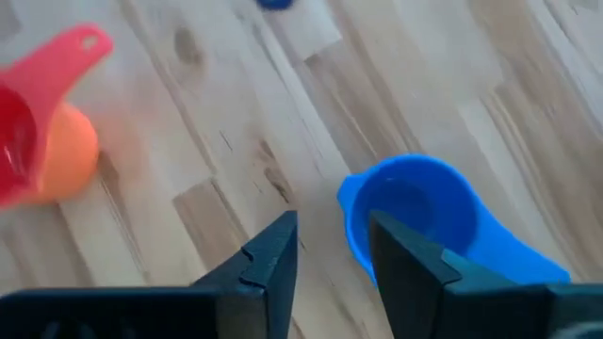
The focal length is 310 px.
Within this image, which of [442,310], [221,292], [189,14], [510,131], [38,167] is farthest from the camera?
[189,14]

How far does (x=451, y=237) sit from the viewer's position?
18.7cm

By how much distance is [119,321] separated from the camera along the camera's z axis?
35 millimetres

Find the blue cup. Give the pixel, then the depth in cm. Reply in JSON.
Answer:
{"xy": [415, 215], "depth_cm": 21.4}

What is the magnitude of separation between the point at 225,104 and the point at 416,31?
0.503 ft

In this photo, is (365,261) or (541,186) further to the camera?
(541,186)

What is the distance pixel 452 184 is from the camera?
17.6cm

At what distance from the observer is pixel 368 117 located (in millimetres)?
225

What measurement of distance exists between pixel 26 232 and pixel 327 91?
26.9 cm

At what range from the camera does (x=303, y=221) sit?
0.228m

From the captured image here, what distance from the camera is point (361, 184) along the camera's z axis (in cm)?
17.8

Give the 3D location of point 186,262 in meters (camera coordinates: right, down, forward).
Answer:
(-0.093, 0.071, 0.235)

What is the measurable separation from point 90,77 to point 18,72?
0.057 meters

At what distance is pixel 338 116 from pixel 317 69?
39mm

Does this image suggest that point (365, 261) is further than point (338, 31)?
No

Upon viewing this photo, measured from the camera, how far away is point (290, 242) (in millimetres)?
80

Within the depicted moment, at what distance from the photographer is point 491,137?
0.216 meters

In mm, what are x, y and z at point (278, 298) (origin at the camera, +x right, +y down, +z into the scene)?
(-6, 29, 68)
